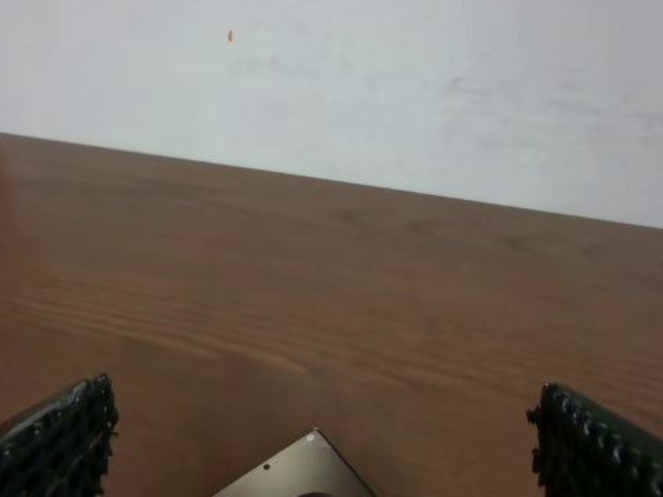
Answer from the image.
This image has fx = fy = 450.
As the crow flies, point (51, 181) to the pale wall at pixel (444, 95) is forty-eight centimetres.
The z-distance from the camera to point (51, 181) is fifty-three centimetres.
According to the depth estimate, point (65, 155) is sixty centimetres from the camera.
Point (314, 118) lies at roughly fifty-eight centimetres from the camera.
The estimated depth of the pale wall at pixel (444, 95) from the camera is fifty-five centimetres.
